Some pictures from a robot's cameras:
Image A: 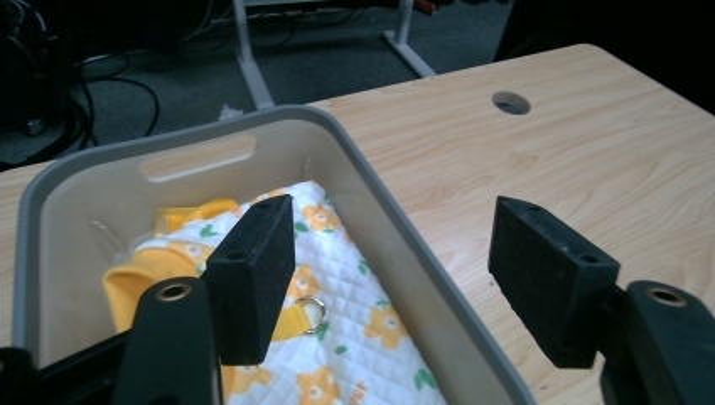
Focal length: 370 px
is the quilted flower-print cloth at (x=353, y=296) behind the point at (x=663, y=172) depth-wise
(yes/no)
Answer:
no
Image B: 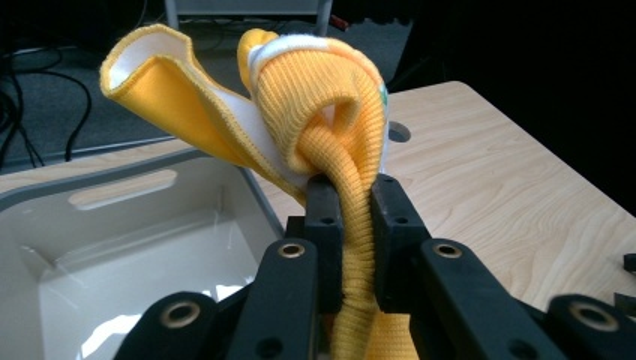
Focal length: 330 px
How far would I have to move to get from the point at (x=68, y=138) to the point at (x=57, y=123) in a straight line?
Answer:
3.8 inches
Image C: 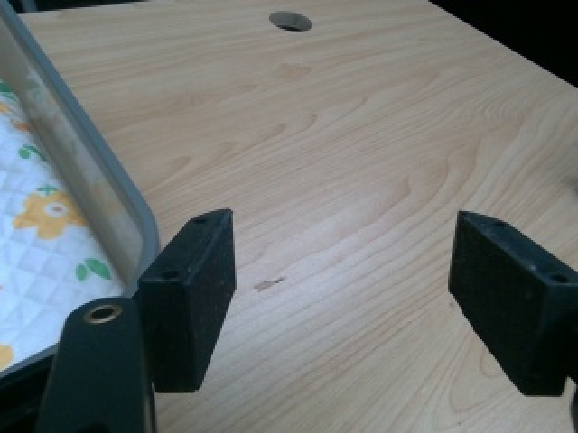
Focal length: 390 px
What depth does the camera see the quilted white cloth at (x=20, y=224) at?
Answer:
7.3 inches
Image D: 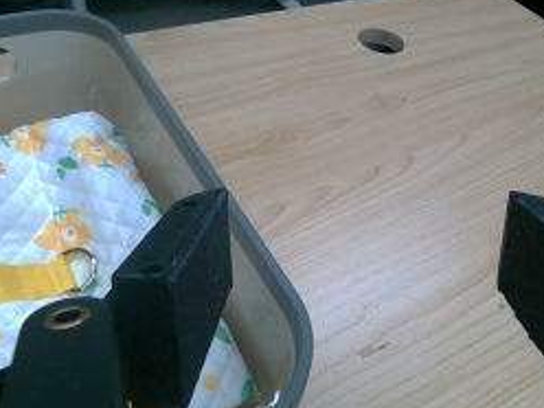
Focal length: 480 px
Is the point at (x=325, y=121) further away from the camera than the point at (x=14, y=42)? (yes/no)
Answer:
yes
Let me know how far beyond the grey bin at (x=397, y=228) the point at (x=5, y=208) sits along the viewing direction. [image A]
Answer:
2.7 inches
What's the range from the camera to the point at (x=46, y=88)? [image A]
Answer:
47.5 inches
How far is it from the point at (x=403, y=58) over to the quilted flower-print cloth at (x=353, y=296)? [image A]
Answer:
67.0 inches
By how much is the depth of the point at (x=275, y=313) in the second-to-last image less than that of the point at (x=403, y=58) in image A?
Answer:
60.4 inches
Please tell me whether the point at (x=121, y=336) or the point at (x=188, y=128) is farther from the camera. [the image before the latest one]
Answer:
the point at (x=188, y=128)
